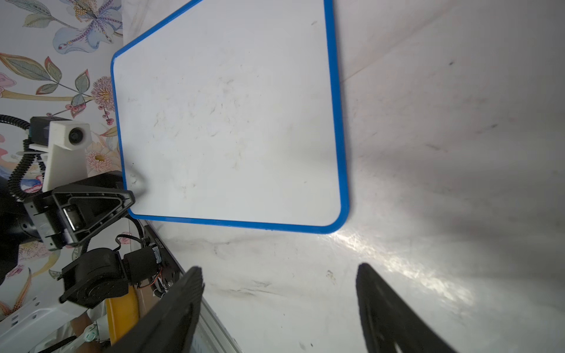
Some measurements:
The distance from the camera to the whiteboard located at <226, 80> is two hundred thirty-one millimetres.
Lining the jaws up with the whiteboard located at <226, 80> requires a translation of sixty millimetres to the left and seventy-three millimetres up.
